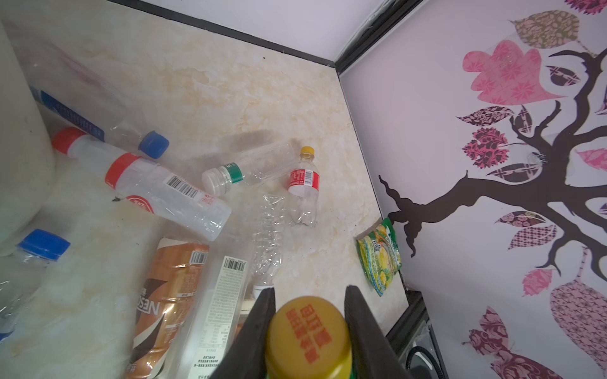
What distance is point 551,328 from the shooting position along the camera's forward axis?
1.474 feet

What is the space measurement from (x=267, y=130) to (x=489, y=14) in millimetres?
529

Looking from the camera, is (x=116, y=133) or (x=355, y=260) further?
(x=355, y=260)

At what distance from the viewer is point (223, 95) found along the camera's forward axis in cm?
40.4

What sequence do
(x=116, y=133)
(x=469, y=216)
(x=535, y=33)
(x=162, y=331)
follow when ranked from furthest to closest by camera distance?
1. (x=469, y=216)
2. (x=535, y=33)
3. (x=116, y=133)
4. (x=162, y=331)

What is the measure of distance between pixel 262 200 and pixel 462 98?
20.25 inches

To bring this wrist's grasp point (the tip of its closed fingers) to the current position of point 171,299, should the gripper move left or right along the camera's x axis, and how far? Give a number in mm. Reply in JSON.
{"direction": "left", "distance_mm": 151}

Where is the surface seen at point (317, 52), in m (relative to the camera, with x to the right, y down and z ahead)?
(0.034, -0.369, 0.656)

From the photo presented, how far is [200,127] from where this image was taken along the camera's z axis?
0.362 meters

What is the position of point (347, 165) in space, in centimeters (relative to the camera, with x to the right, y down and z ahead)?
(11.2, -3.9, 58.6)

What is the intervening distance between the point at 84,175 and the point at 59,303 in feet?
0.435

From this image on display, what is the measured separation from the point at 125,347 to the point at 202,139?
273mm

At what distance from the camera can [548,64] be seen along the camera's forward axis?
1.320 feet

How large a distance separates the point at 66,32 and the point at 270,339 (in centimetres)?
44.1

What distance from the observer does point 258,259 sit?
36.5cm

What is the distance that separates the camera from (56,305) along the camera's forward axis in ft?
0.726

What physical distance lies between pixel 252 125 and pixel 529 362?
793mm

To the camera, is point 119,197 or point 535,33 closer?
point 119,197

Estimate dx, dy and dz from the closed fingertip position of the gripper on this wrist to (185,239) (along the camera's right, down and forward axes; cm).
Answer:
(-14.7, 1.6, 16.3)

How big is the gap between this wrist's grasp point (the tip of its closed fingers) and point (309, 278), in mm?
351

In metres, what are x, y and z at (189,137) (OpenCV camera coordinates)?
(-0.192, -0.065, 0.347)

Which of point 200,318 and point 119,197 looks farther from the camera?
point 119,197

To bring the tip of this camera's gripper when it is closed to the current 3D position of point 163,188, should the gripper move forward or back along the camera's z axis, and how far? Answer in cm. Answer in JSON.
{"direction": "forward", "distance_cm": 16.6}

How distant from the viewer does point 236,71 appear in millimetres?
437

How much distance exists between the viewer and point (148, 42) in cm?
34.4

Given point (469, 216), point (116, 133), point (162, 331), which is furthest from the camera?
point (469, 216)

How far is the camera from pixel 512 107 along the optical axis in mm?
445
